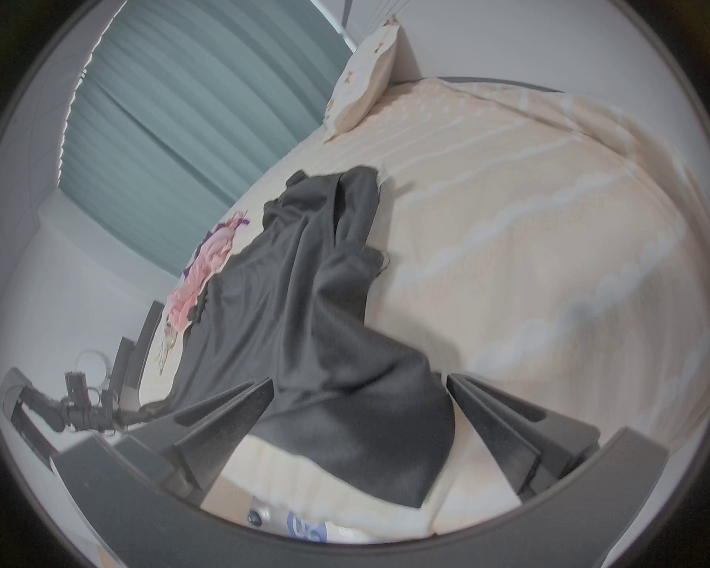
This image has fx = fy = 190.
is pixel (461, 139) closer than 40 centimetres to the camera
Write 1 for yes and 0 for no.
1
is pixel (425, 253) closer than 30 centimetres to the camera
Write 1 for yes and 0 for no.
1
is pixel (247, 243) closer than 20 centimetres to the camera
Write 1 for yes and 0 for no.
0
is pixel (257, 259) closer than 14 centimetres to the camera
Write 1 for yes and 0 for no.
0
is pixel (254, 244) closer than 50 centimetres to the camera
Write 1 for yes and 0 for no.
1
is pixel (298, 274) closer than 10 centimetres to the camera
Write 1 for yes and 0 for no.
0
